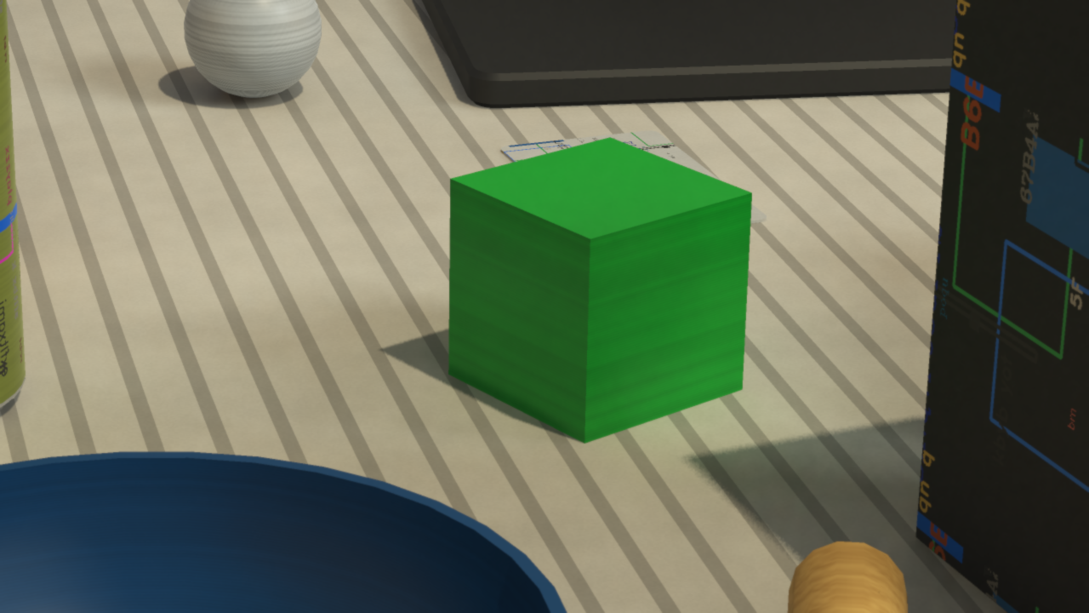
Question: Which sits in front relative to the camera, the spot at pixel (19, 97) or the spot at pixel (975, 245)?
Answer: spot at pixel (975, 245)

Question: If I'm looking through this camera, how far away is the spot at pixel (180, 244), in cm? Roughly is fine.
Answer: 84

Question: what depth is the spot at pixel (601, 308) at
Answer in cm. Roughly is fine.
Answer: 70

Question: Compute the depth of the cube at (598, 286) in camera coordinates. Answer in cm. Roughly is fine.
Answer: 70

Question: Let me know the depth of the spot at pixel (922, 364). Answer in cm. Roughly is fine.
Answer: 76

Question: How far from the camera would you say the spot at pixel (610, 303) is, in cm? Roughly is fine.
Answer: 71

